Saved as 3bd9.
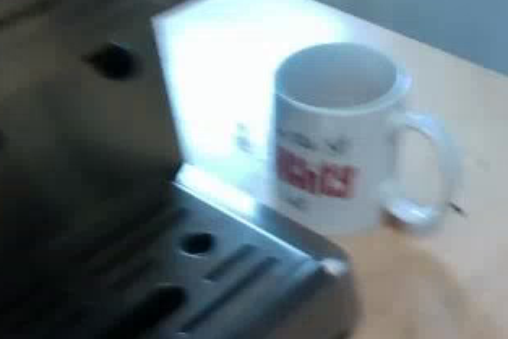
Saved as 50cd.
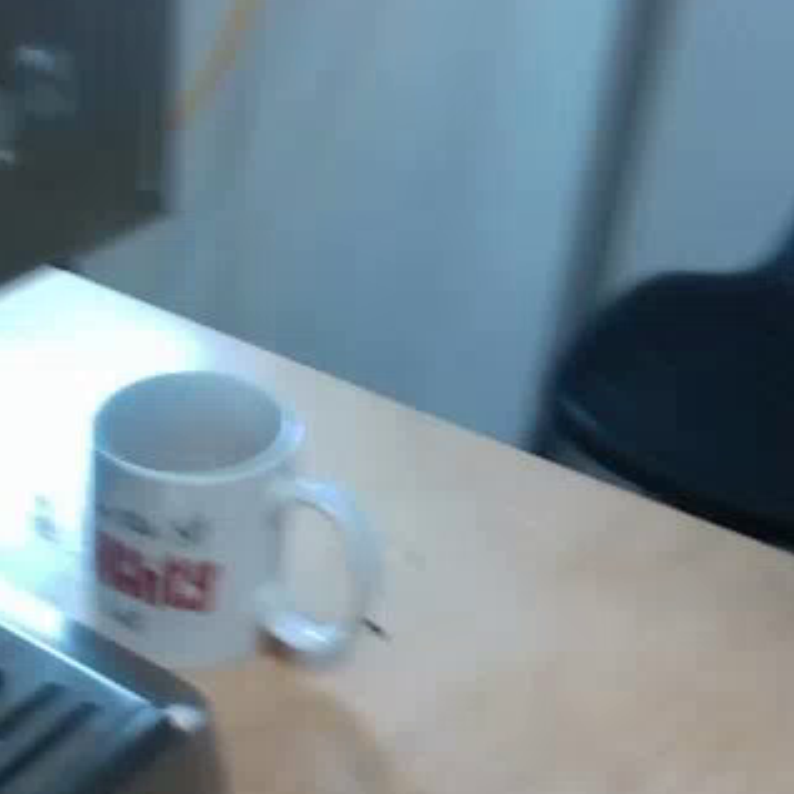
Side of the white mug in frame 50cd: left.
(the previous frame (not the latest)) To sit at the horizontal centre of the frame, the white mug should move left.
